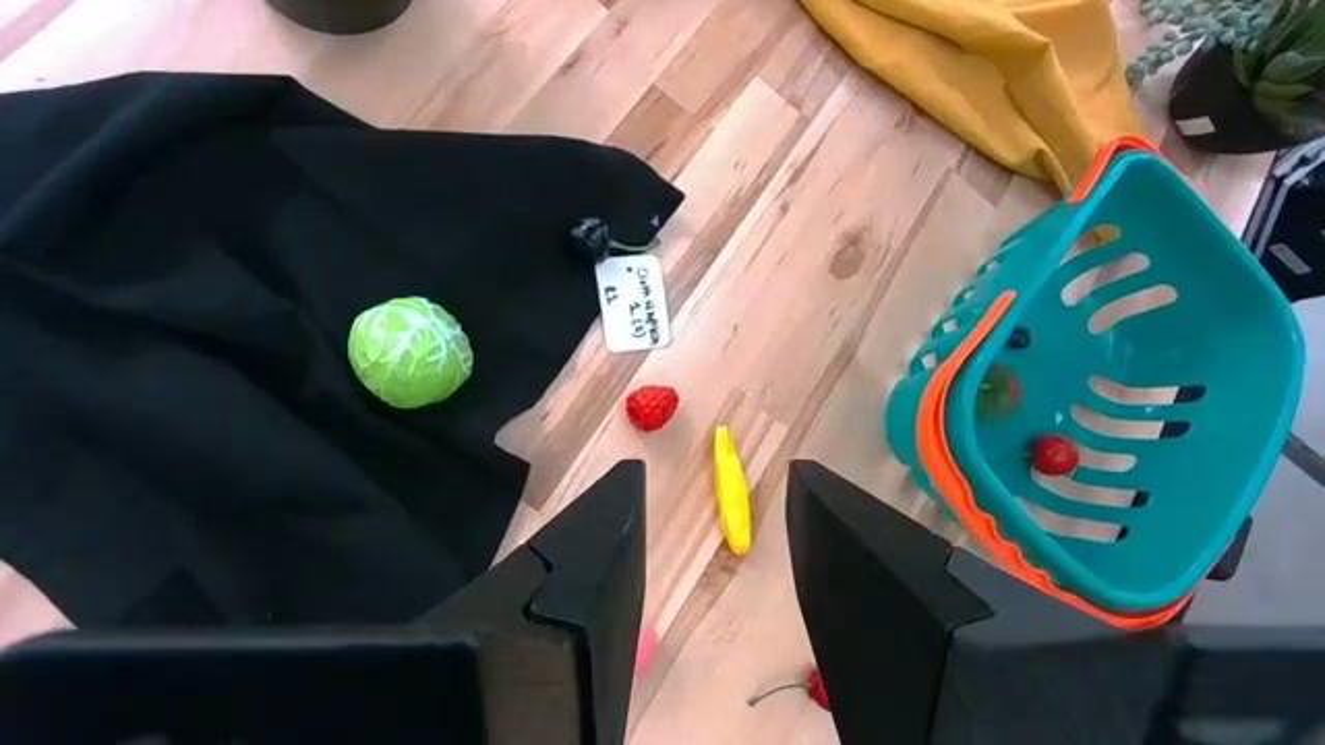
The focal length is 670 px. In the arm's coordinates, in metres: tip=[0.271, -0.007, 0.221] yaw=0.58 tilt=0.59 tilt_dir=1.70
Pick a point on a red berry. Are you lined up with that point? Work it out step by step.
Red berry: at (651, 402)
Spot straight below the gripper: (555, 497)
Gap right in the picture: about 0.044 m
Gap up in the picture: about 0.048 m
Picture right, in the arm's axes = (cos(yaw), sin(yaw)) = (cos(0.58), sin(0.58)) = (0.836, 0.548)
Picture up, in the arm's axes = (-sin(yaw), cos(yaw)) = (-0.548, 0.836)
Move = gap right * picture right + gap up * picture up = 0.044 * (0.836, 0.548) + 0.048 * (-0.548, 0.836) = (0.010, 0.064) m
New position = tip + move = (0.271, -0.007) + (0.010, 0.064) = (0.281, 0.057) m
Length of the move = sqrt(0.010^2 + 0.064^2) = 0.065 m
Lined up (within 0.02 m)? 0.065 >= 0.02, so no
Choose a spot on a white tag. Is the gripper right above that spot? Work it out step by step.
White tag: at (632, 296)
Spot straight below the gripper: (555, 497)
Gap right in the picture: about 0.037 m
Gap up in the picture: about 0.105 m
Picture right, in the arm's axes = (cos(yaw), sin(yaw)) = (cos(0.58), sin(0.58)) = (0.836, 0.548)
Picture up, in the arm's axes = (-sin(yaw), cos(yaw)) = (-0.548, 0.836)
Move = gap right * picture right + gap up * picture up = 0.037 * (0.836, 0.548) + 0.105 * (-0.548, 0.836) = (-0.027, 0.108) m
New position = tip + move = (0.271, -0.007) + (-0.027, 0.108) = (0.244, 0.101) m
Length of the move = sqrt((-0.027)^2 + 0.108^2) = 0.111 m
Lined up (within 0.02 m)? 0.111 >= 0.02, so no
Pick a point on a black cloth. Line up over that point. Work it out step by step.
Black cloth: at (228, 495)
Spot straight below the gripper: (555, 497)
Gap right in the picture: about -0.136 m
Gap up in the picture: about 0.001 m
Picture right, in the arm's axes = (cos(yaw), sin(yaw)) = (cos(0.58), sin(0.58)) = (0.836, 0.548)
Picture up, in the arm's axes = (-sin(yaw), cos(yaw)) = (-0.548, 0.836)
Move = gap right * picture right + gap up * picture up = -0.136 * (0.836, 0.548) + 0.001 * (-0.548, 0.836) = (-0.114, -0.074) m
New position = tip + move = (0.271, -0.007) + (-0.114, -0.074) = (0.157, -0.081) m
Length of the move = sqrt((-0.114)^2 + (-0.074)^2) = 0.136 m
Lined up already (within 0.02 m)? 0.136 >= 0.02, so no
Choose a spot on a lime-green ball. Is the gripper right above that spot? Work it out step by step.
Lime-green ball: at (410, 354)
Spot straight below the gripper: (555, 497)
Gap right in the picture: about -0.068 m
Gap up in the picture: about 0.059 m
Picture right, in the arm's axes = (cos(yaw), sin(yaw)) = (cos(0.58), sin(0.58)) = (0.836, 0.548)
Picture up, in the arm's axes = (-sin(yaw), cos(yaw)) = (-0.548, 0.836)
Move = gap right * picture right + gap up * picture up = -0.068 * (0.836, 0.548) + 0.059 * (-0.548, 0.836) = (-0.089, 0.012) m
New position = tip + move = (0.271, -0.007) + (-0.089, 0.012) = (0.182, 0.005) m
Length of the move = sqrt((-0.089)^2 + 0.012^2) = 0.090 m
Lined up (within 0.02 m)? 0.090 >= 0.02, so no
